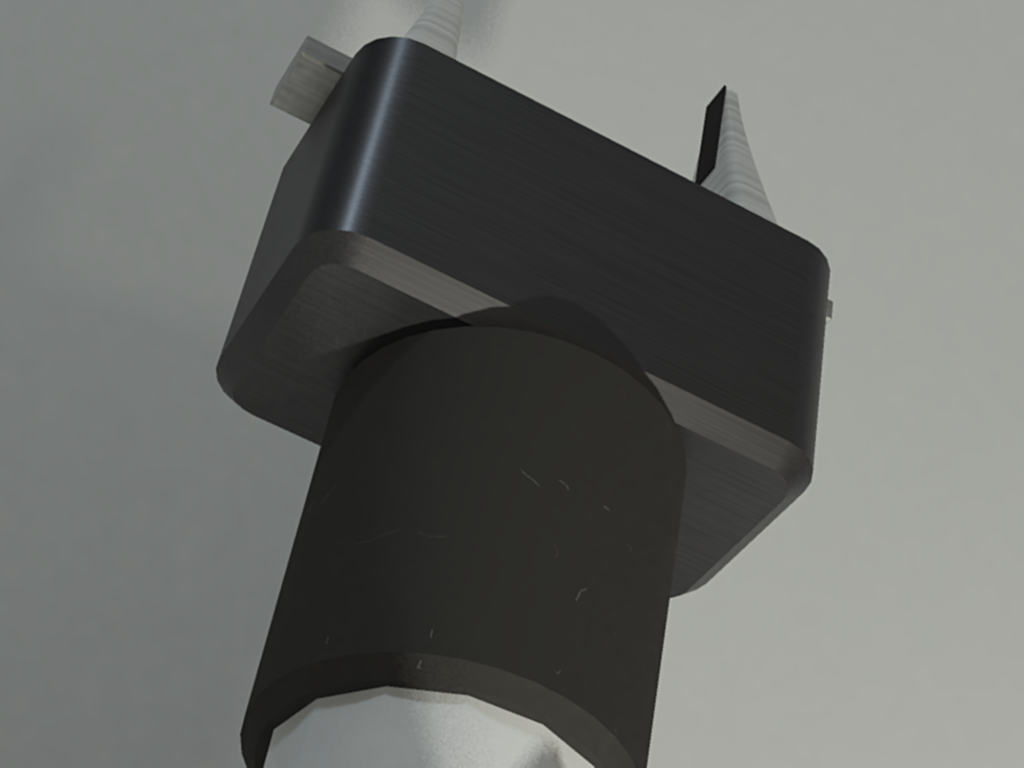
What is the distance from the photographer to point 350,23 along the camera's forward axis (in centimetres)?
70.9

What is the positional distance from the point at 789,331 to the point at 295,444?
0.679ft

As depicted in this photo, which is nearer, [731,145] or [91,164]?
[731,145]

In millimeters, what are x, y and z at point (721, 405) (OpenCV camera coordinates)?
(37, 4, 405)

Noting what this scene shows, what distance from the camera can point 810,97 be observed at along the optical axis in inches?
26.90

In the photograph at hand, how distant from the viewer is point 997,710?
0.54 meters

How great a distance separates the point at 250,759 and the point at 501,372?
0.08 m

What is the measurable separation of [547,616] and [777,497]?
77 millimetres

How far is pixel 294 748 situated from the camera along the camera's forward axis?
346 millimetres

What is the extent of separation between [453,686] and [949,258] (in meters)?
0.34

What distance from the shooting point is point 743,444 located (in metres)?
0.41

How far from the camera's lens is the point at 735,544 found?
425mm

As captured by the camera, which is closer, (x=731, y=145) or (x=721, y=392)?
(x=721, y=392)

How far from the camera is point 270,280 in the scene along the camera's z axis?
399mm

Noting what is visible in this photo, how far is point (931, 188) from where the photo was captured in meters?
0.66

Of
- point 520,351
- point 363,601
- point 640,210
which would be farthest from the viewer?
point 640,210

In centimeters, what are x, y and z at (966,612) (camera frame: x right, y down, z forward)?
(11.2, 5.6, 56.1)

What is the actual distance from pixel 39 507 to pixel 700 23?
26.0cm

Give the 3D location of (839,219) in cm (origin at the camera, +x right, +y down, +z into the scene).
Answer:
(9.4, -4.7, 65.0)

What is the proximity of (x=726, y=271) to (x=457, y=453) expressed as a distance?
0.08m

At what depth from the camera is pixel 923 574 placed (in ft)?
1.87

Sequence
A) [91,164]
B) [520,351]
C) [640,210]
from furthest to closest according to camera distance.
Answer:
[91,164]
[640,210]
[520,351]

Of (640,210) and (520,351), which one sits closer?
(520,351)
